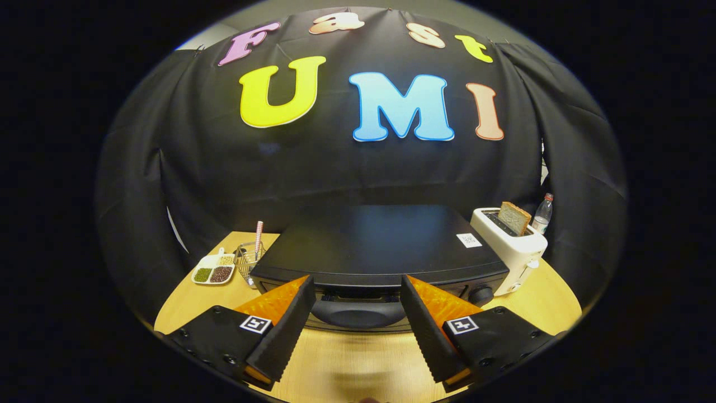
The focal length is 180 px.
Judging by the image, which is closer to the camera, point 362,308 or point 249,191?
point 362,308

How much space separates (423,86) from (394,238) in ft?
1.904

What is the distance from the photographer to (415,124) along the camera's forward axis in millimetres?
503

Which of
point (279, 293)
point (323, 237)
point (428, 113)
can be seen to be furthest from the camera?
point (428, 113)

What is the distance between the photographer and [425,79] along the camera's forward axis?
1.454ft

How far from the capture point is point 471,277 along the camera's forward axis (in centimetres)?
15.3

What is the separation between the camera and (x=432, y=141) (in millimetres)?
525

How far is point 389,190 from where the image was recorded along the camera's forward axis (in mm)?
574

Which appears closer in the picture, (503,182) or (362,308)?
(362,308)

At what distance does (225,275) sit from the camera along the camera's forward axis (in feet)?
1.097

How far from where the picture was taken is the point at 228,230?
584mm

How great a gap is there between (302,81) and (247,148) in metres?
0.312

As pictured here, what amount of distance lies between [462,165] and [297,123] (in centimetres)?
57.6

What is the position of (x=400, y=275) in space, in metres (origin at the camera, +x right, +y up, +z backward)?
(0.039, -0.084, -0.170)

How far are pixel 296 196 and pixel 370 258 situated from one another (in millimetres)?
433

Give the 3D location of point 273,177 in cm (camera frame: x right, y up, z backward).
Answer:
(-28.9, 10.3, -52.6)

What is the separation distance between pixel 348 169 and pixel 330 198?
123 millimetres

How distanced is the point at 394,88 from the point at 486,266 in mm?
594

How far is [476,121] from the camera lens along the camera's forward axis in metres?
0.503

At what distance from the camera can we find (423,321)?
0.076m

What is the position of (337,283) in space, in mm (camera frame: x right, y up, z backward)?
(-26, -90, -163)

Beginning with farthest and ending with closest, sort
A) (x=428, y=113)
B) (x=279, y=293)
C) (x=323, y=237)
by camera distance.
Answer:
(x=428, y=113) > (x=323, y=237) > (x=279, y=293)

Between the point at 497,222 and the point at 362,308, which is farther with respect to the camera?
the point at 497,222
